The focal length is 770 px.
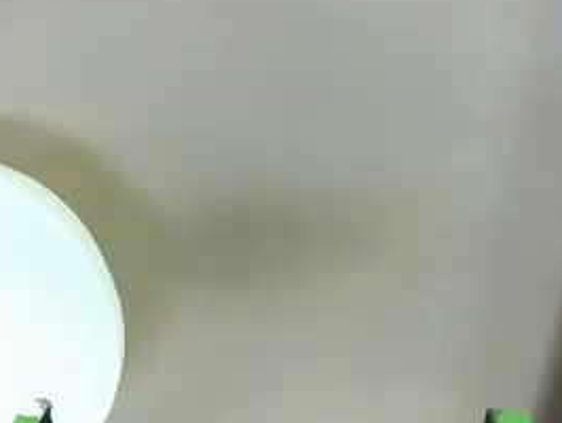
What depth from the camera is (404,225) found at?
25.5 centimetres

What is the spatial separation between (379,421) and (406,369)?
2.4 centimetres

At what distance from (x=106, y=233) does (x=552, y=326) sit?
163mm

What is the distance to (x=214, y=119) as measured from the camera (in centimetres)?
24.5

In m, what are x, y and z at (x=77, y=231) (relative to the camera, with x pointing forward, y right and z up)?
(0.211, -0.057, -0.006)

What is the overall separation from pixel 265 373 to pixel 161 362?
0.124 feet

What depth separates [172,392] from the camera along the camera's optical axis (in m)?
0.275

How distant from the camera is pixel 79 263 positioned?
208mm

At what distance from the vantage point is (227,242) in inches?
10.14

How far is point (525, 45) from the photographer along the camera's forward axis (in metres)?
0.237

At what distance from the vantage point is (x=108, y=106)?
0.244 metres

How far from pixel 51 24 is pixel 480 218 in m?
0.157

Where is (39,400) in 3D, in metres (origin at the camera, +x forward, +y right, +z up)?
(0.221, -0.074, -0.058)

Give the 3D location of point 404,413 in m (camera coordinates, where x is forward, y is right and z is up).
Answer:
(0.277, 0.047, -0.075)

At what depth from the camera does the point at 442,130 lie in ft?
0.805

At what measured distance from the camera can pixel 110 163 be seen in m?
0.250

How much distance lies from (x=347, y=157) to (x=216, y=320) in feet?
0.241
